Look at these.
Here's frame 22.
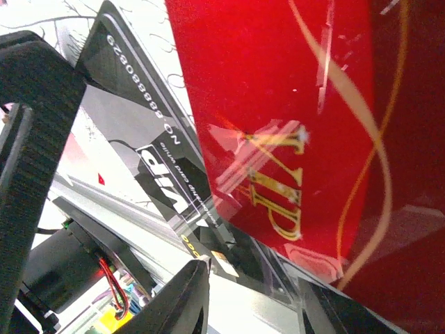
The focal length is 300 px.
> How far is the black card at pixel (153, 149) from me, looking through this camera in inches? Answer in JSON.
{"result_in": 3.3}
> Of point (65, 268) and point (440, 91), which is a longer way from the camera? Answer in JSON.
{"result": "point (65, 268)"}
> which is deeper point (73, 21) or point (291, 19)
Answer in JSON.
{"result": "point (73, 21)"}
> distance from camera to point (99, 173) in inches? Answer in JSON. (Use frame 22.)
{"result_in": 6.1}
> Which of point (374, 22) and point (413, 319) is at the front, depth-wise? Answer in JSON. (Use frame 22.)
{"result": "point (374, 22)"}
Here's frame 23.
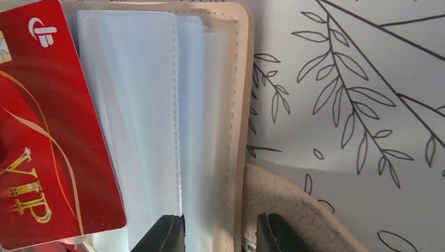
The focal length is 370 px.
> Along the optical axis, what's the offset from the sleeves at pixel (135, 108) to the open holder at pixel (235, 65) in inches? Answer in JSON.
{"result_in": -0.9}
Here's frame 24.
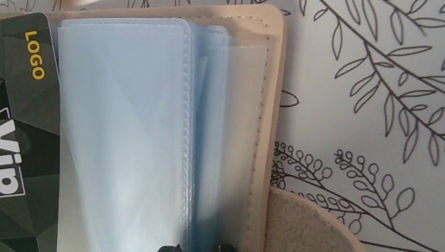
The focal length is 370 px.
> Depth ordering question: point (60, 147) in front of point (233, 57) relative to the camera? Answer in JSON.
{"result": false}
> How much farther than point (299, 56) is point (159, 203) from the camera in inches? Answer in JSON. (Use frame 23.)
{"result_in": 1.3}
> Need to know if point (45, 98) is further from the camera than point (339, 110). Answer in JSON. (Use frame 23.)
{"result": true}
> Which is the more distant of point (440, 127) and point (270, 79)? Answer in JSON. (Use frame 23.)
{"result": "point (270, 79)"}
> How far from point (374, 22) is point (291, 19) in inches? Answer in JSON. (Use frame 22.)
{"result_in": 0.4}
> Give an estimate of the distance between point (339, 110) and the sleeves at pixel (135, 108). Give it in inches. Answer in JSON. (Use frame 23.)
{"result_in": 2.5}
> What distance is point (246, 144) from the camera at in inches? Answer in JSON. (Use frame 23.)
{"result_in": 3.9}
